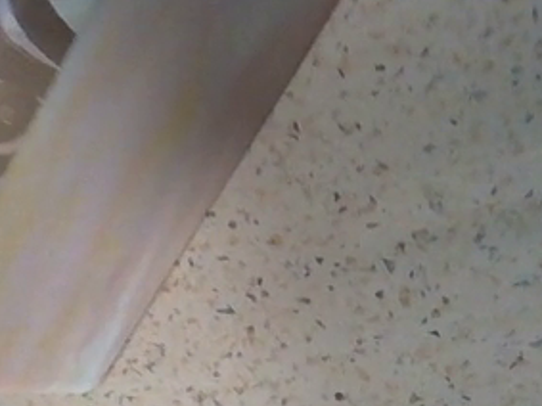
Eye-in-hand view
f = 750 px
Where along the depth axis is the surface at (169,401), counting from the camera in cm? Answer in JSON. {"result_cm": 19.8}
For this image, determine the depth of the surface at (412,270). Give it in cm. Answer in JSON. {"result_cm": 17.4}
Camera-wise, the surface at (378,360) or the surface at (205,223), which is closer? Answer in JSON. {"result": "surface at (378,360)"}
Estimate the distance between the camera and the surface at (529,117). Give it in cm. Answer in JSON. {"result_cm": 16.9}
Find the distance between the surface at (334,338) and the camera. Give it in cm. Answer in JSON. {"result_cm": 17.9}
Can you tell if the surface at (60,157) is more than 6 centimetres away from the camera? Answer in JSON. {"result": true}
